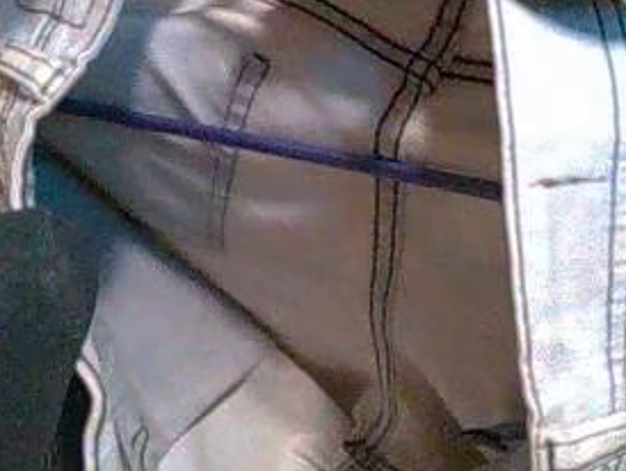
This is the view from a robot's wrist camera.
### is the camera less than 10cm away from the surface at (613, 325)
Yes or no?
no

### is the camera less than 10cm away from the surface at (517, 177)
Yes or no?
no

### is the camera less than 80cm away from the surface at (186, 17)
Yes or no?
yes

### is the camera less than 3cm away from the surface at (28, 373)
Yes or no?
no

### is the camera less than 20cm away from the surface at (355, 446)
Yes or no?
no

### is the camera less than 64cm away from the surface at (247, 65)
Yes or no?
yes

